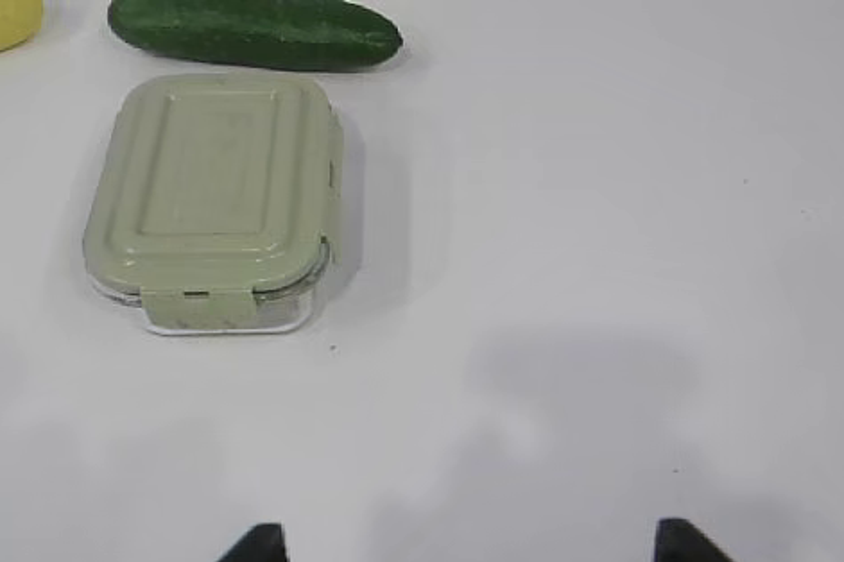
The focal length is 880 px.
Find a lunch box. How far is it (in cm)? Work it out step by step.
Pixel: (215, 199)
Opposite edges: (92, 203), (343, 203)
Size in the image = 343 - 92 = 251 px
Actual size ≈ 11.1 cm
Depth = focal length · actual size / size in the image = 880 · 11.1 / 251 = 38.9 cm
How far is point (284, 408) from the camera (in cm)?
40.3
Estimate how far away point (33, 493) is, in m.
0.378
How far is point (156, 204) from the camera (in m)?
0.392
